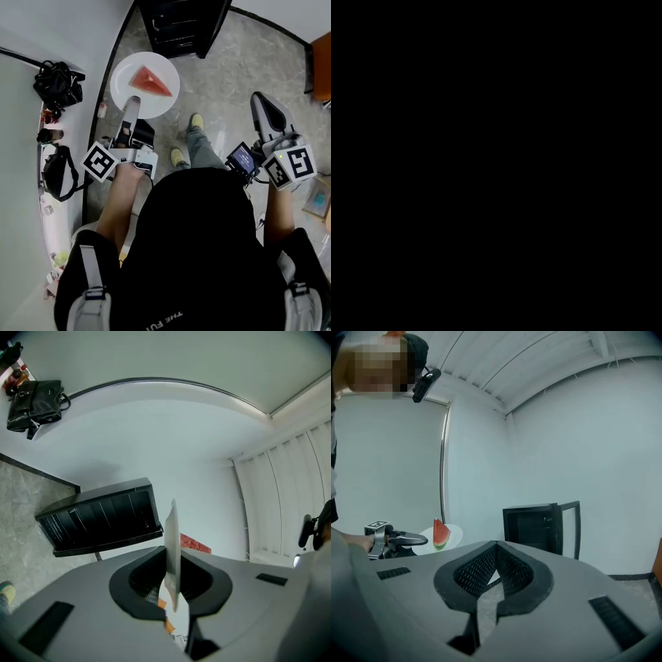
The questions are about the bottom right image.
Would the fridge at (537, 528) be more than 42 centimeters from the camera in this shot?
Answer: Yes.
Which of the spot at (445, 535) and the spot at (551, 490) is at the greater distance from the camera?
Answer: The spot at (551, 490).
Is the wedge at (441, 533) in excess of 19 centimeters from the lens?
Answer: Yes.
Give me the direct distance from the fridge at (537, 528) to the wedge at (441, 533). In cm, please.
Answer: About 74.6 centimeters.
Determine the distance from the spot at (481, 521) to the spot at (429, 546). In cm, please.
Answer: About 81.0 centimeters.
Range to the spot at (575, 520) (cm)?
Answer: About 70.9 centimeters.
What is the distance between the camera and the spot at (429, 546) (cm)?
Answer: About 22.3 centimeters.
